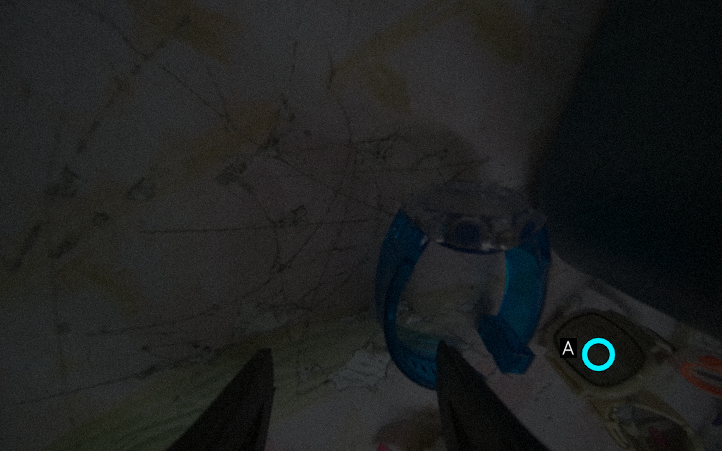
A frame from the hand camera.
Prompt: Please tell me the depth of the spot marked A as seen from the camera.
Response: 120 mm.

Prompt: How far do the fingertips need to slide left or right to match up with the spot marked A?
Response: 116 mm right.

